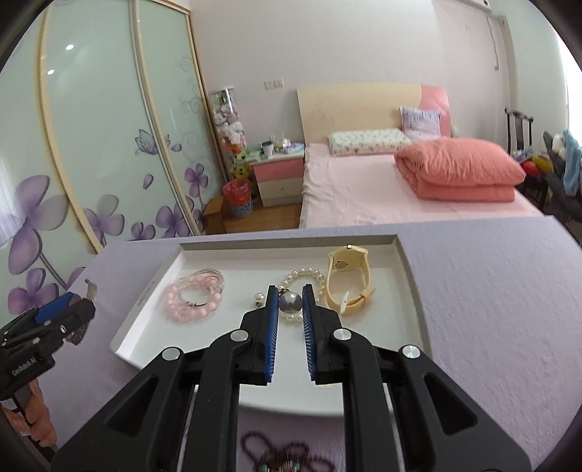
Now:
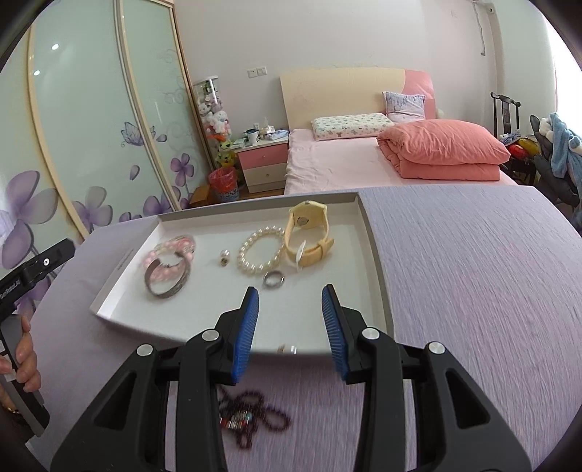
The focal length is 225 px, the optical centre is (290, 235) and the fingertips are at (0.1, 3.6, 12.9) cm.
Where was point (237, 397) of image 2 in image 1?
[283, 448]
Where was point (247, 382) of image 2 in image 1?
[292, 434]
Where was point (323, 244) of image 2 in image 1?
[366, 294]
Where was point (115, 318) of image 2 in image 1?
[135, 358]
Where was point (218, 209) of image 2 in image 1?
[247, 243]
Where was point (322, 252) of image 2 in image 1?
[364, 301]
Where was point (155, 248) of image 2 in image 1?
[178, 281]
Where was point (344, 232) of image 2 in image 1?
[381, 275]
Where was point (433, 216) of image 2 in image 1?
[463, 257]
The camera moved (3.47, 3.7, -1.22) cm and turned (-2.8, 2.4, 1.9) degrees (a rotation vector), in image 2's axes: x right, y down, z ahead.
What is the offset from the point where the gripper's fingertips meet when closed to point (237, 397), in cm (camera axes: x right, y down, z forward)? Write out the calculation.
Same point in image 1: (283, 448)
Lens distortion: too large to triangulate
Depth by eye ≈ 13.4 cm
Right of the camera ≈ -4.0 cm
Down from the camera ≈ 12.3 cm
From the fingertips = (right, down, depth) − fingertips = (-4.0, 12.3, 13.4) − (0.1, 3.6, 12.9) = (-4.1, 8.7, 0.5) cm
If I closed now, would that point be between the fingertips? no
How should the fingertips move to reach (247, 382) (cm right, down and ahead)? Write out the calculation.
Same point in image 1: (292, 434)
Lens distortion: too large to triangulate
Depth by eye ≈ 14.9 cm
Right of the camera ≈ -3.4 cm
Down from the camera ≈ 11.7 cm
From the fingertips = (right, down, depth) − fingertips = (-3.4, 11.7, 14.9) − (0.1, 3.6, 12.9) = (-3.5, 8.1, 2.0) cm
If I closed now, would that point be between the fingertips? no
